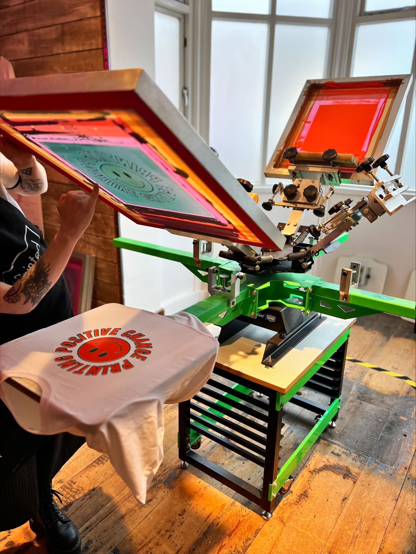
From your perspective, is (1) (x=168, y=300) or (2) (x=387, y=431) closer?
(2) (x=387, y=431)

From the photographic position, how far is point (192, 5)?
3.06 m

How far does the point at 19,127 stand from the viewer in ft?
3.28

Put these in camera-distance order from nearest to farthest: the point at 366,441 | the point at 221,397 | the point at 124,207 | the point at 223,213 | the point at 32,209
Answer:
the point at 223,213
the point at 124,207
the point at 221,397
the point at 366,441
the point at 32,209

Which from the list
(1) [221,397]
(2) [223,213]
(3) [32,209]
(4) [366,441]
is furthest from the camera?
(3) [32,209]

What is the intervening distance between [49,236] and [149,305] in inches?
39.9

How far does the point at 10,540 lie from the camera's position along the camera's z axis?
1593 mm

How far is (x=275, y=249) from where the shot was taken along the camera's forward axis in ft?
4.18

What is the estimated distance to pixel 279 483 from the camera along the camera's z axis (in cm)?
166

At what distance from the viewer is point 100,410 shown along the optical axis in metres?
0.81

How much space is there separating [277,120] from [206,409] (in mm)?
2655

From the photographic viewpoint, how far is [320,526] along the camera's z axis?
164 centimetres

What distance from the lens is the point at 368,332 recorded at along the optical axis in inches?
132

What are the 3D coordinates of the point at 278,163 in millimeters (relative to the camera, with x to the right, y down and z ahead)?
(328, -529, 1879)

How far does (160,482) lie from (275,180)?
2722mm

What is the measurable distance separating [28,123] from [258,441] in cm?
139

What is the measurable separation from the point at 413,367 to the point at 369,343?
403mm

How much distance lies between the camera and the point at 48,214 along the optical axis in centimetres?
316

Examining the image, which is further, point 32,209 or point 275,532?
point 32,209

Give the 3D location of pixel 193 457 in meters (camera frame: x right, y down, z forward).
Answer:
(-0.07, 0.84, 1.87)

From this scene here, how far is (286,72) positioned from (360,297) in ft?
8.81

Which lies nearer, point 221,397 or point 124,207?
point 124,207

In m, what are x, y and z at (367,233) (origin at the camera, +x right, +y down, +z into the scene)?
(1.44, -0.39, 3.63)
